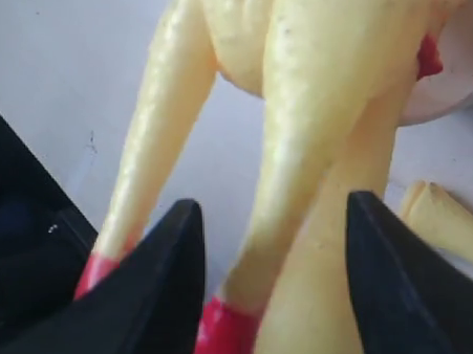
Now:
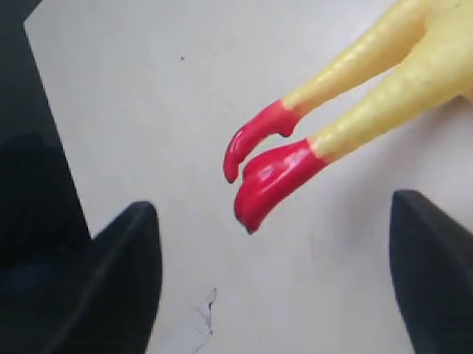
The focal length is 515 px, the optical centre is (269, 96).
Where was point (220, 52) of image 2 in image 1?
[56, 2]
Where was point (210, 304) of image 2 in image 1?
[91, 139]
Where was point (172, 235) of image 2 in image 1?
[62, 115]
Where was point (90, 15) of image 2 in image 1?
out of view
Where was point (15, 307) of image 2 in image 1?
on the gripper
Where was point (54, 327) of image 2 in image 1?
on the gripper
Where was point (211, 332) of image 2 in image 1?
[95, 152]
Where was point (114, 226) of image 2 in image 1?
on the gripper
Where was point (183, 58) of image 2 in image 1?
[36, 12]
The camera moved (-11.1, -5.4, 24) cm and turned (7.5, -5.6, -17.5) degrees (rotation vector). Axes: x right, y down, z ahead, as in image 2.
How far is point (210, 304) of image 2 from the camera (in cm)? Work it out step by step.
Match in image 1: (91, 139)
Lens distortion: small
Corrected for the turn = (91, 139) rotated by (-7.5, 5.6, 17.5) degrees = (128, 157)
Disparity in y = 157 - 304 = -147 px
Pixels from centre = 157 - 96 = 61 px
Depth = (focal length · move down - pixels from centre · move ahead) / disparity = (515 · (-5.4) - 61 · 24) / (-147) = (-2781 - 1464) / (-147) = -4245 / (-147) = 28.9 cm
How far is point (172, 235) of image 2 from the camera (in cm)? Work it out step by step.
Match in image 1: (62, 115)
Lens distortion: small
Corrected for the turn = (62, 115) rotated by (-7.5, 5.6, 17.5) degrees = (110, 126)
Disparity in y = 126 - 235 = -109 px
Pixels from centre = 126 - 96 = 30 px
Depth = (focal length · move down - pixels from centre · move ahead) / disparity = (515 · (-5.4) - 30 · 24) / (-109) = (-2781 - 720) / (-109) = -3501 / (-109) = 32.1 cm
